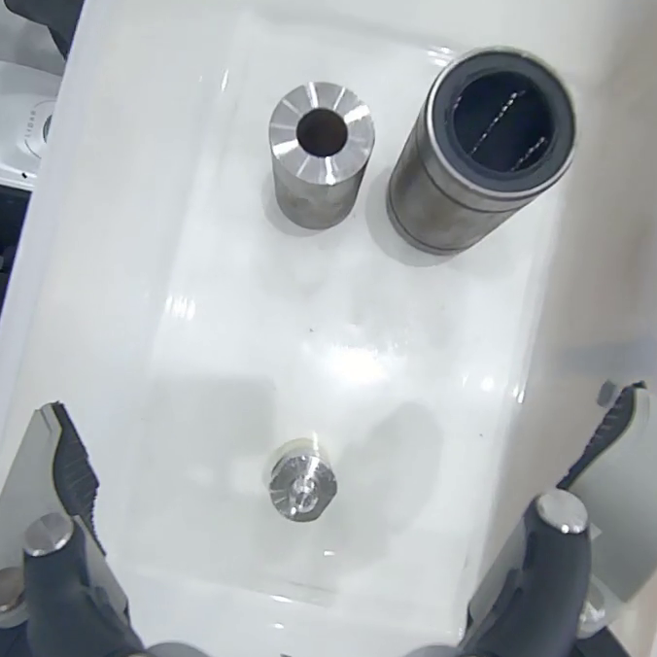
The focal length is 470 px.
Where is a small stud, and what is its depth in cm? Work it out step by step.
Location: (302, 487)
Opposite edges: (282, 447), (318, 517)
Size in the image = √((318 − 282)² + (517 − 447)²) = 79 px
Physical size ≈ 2.9 cm
Depth = focal length × physical size / size in the image = 470 × 2.9 / 79 = 17.3 cm
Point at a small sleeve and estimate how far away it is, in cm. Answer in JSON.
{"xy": [320, 156], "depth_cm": 17.5}
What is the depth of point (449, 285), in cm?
21.8
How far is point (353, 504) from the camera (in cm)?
21.6
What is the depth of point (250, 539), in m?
0.215
